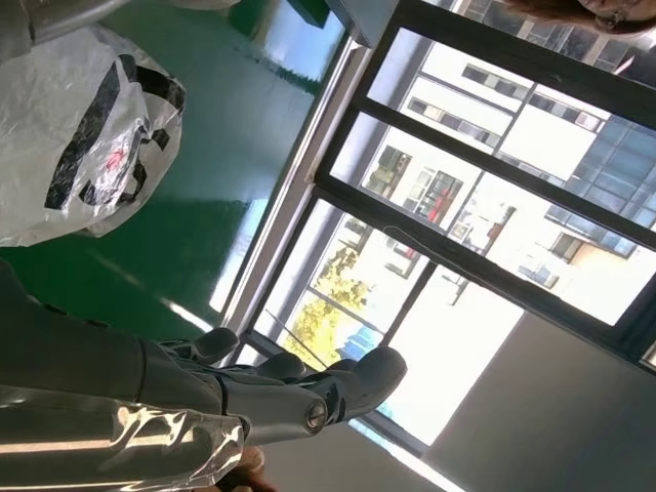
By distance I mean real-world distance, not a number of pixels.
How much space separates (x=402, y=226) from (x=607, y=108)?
144.2 centimetres

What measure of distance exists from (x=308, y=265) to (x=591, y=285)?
6.557 ft

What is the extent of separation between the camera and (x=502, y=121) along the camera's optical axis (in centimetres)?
313.3

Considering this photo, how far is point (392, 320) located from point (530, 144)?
158.0 cm

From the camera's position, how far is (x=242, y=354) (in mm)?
3820

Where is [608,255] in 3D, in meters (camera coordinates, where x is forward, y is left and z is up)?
(3.002, -1.791, -0.064)

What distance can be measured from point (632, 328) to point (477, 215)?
1.18 m

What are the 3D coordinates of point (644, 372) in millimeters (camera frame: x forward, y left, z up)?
(2934, -1970, -796)

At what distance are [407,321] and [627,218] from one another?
1.56m

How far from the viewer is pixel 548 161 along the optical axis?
10.062 ft

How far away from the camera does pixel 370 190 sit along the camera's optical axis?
134.32 inches

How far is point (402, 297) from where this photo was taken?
3.46 m

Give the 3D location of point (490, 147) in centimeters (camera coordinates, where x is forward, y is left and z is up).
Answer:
(316.5, -110.9, 68.2)

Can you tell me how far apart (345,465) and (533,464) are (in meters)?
1.29

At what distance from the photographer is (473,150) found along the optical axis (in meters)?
3.16

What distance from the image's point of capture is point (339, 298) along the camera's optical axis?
3636 mm

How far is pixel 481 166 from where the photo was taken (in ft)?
10.34

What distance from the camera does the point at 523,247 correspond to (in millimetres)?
3141
